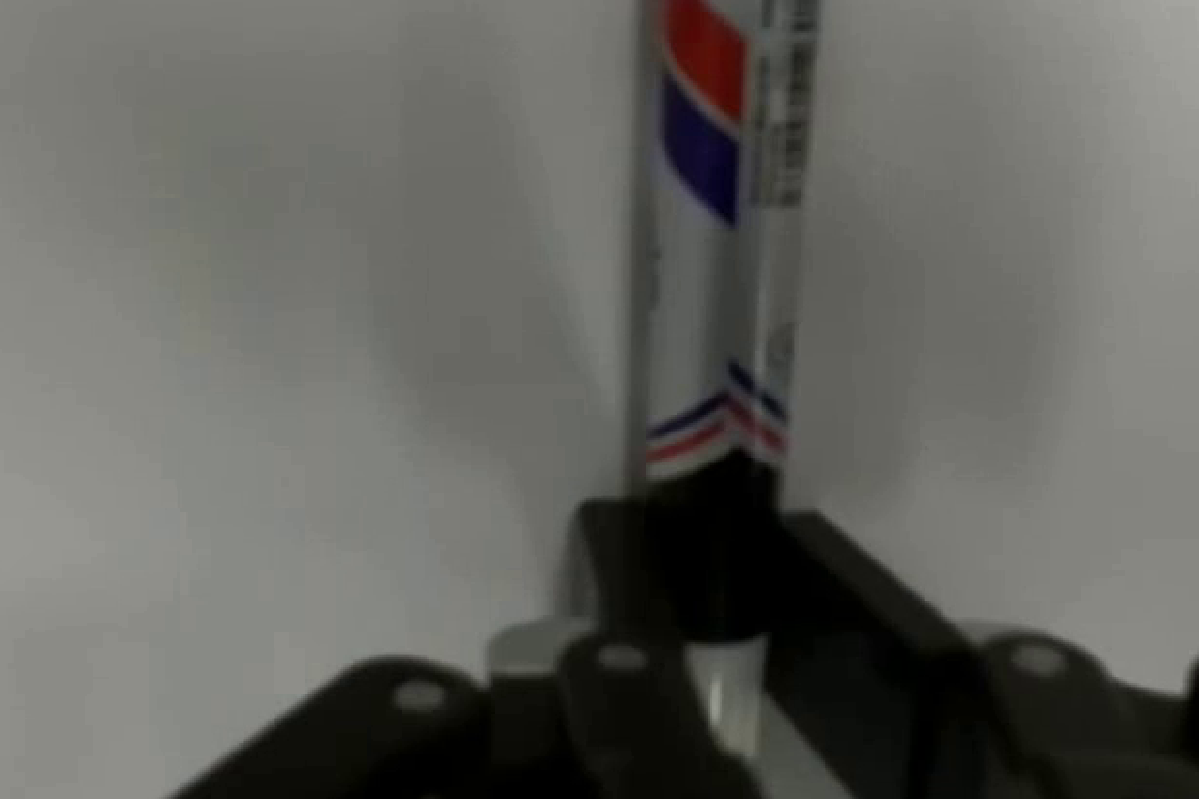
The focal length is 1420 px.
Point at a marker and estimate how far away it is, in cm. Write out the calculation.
Location: (714, 249)
Endpoints: (653, 235), (800, 243)
Size in pixels = √((800 − 653)² + (243 − 235)²) = 147 px
Actual size ≈ 1.5 cm
Distance from the camera = focal length × actual size / size in pixels = 1420 × 1.5 / 147 = 14.5 cm
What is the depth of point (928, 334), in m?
0.16
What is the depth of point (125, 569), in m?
0.18
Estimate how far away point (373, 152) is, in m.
0.16
